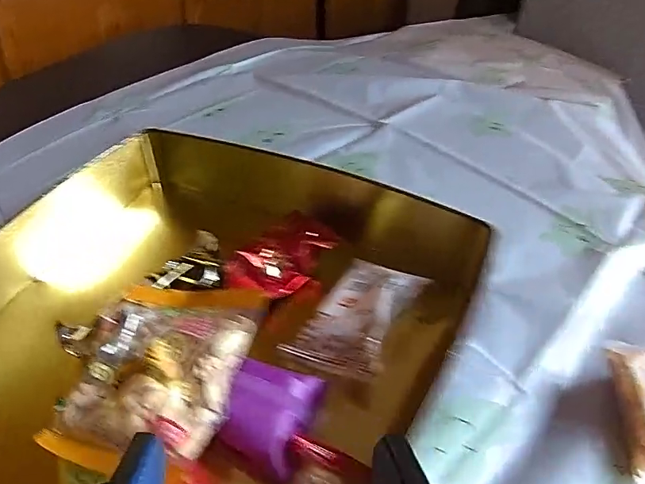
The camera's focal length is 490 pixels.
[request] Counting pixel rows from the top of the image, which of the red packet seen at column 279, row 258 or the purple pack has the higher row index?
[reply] The purple pack
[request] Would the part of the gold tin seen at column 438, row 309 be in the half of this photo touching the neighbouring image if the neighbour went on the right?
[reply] Yes
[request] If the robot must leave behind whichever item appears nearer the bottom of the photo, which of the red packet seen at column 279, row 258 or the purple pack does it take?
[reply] The red packet
